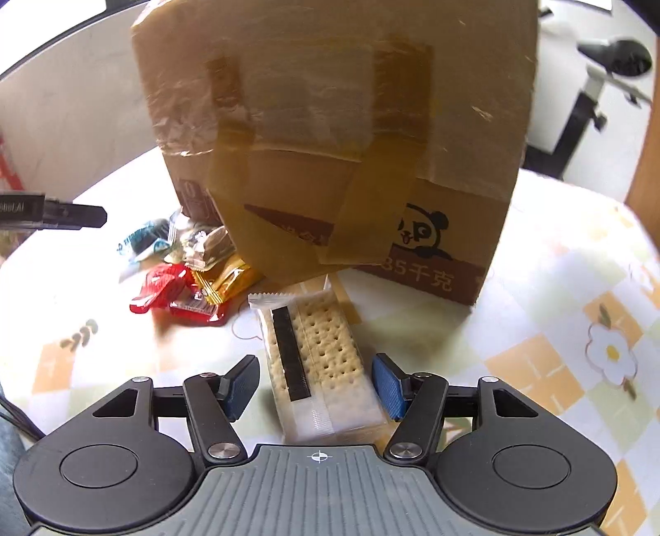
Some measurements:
Estimate how far from the lens the point at (333, 57) is. In centimeters, please. Return JSON. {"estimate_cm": 12.1}
what depth is the point at (259, 156) at
In centimeters, please. Return JSON. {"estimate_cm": 18.5}
What's the straight distance from the point at (333, 57) over to the point at (498, 361) in centimeters? Return JSON. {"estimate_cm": 19.1}
Find the distance between the point at (498, 361) and the camera. In centimeters, please. Return JSON. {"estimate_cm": 15.9}
Report the point-to-point distance between the point at (316, 347) and the point at (259, 156). In centimeters, please. Return JSON. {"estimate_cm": 12.8}
I'd like to know the distance between the point at (279, 73) and the point at (107, 280). In centimeters, please. Return JSON. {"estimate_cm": 24.3}
